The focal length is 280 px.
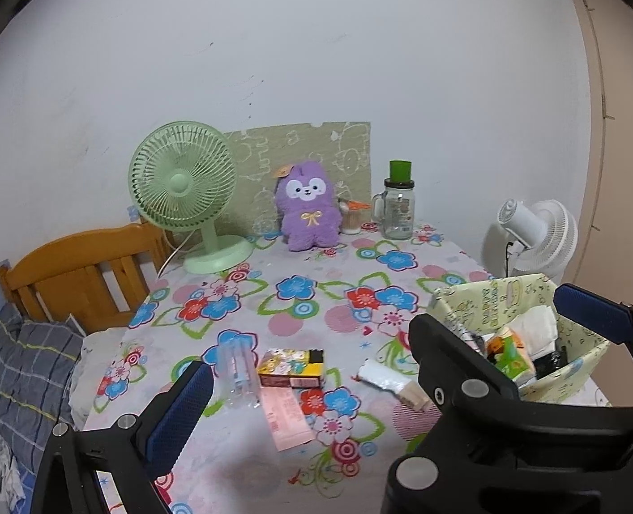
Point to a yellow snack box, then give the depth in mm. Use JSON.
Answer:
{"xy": [292, 368], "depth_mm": 287}

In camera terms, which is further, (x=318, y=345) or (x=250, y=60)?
(x=250, y=60)

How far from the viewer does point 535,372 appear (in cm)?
20.8

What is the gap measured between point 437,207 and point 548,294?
21.52 inches

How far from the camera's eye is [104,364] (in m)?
0.425

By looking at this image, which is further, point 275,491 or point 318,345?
point 318,345

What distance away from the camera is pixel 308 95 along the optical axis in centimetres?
60.7

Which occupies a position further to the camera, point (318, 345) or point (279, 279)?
point (279, 279)

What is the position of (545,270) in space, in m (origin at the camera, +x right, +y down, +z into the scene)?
(0.674, 0.019, 0.605)

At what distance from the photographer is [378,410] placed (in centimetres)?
25.9

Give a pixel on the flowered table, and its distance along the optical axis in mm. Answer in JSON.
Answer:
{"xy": [278, 312], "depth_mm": 429}

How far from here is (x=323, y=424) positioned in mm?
250

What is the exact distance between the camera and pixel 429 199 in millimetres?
769

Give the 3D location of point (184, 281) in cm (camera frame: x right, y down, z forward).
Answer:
(-28.5, 4.7, 54.8)

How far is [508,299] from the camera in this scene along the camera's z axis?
29.6cm

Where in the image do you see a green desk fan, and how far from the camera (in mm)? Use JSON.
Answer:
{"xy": [189, 196], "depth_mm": 455}

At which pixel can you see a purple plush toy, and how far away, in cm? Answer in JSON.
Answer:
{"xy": [308, 207], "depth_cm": 61.0}

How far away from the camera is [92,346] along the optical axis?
19.37 inches

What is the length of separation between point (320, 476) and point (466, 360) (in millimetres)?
222

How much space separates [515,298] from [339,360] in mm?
254

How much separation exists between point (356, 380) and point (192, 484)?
0.224m
